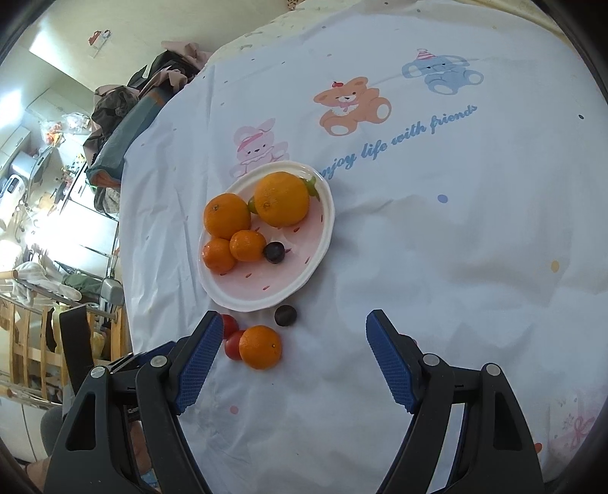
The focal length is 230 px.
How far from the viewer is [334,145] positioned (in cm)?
27.3

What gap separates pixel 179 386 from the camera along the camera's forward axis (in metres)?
0.06

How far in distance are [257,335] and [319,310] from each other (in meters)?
0.07

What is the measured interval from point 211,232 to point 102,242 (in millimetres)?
2579

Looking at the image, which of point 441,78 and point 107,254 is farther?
point 107,254

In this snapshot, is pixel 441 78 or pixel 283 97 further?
pixel 283 97

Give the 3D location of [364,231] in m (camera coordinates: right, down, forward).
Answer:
(0.067, -0.020, 0.219)

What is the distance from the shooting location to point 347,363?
183mm

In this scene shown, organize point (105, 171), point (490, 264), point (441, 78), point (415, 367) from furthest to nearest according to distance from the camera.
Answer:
point (105, 171) > point (441, 78) > point (490, 264) > point (415, 367)

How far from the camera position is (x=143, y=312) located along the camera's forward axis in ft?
1.10

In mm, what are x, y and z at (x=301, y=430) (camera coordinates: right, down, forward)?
(6, 167, 173)

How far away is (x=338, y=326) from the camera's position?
7.88 inches

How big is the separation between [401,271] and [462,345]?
8.4cm

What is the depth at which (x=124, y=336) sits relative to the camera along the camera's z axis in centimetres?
112.0

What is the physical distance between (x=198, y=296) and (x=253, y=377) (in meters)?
0.14

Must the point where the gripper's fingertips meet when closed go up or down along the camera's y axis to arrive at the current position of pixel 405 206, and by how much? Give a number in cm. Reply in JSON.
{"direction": "up", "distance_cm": 8.1}

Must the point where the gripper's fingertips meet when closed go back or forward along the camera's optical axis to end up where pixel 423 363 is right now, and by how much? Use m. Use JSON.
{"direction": "back", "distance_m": 0.061}

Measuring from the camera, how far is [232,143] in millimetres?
393

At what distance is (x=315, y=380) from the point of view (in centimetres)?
19.4

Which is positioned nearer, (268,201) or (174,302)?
(268,201)

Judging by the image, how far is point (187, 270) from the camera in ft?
1.07

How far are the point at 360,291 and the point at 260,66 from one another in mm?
611

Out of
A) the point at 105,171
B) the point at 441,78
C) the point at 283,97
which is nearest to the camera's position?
the point at 441,78

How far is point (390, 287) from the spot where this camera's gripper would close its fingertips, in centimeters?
10.0

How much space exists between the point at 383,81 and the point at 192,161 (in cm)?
39.4

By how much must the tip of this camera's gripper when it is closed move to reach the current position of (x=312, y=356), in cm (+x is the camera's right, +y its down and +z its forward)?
(1.5, 6.1, 7.7)

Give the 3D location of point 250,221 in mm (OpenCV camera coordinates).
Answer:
(-58, -42, 306)
